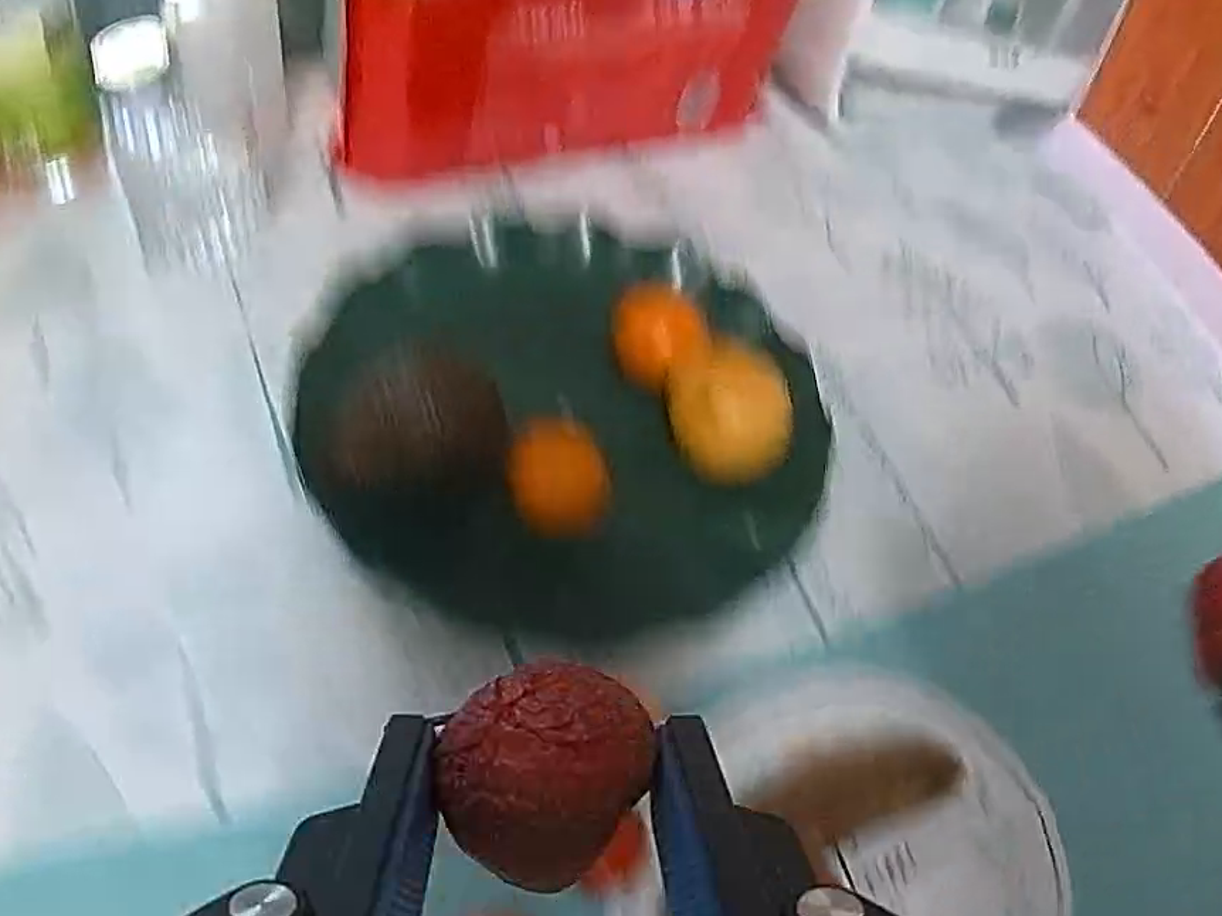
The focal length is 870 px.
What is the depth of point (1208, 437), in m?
0.455
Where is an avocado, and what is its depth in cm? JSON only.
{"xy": [418, 423], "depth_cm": 33.0}
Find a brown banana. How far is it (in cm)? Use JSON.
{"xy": [862, 780], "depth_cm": 29.1}
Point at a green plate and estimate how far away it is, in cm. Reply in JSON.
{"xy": [421, 557], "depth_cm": 33.6}
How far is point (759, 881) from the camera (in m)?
0.083
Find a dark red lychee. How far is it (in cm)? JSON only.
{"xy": [546, 773], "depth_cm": 10.9}
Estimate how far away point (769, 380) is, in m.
0.360
